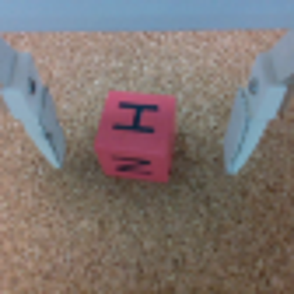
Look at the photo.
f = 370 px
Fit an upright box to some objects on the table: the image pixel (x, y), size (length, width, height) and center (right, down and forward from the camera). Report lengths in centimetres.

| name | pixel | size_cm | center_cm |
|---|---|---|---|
| red letter cube | [134, 138] | [3.7, 3.1, 4.4] | [-0.4, -0.2, 19.1] |

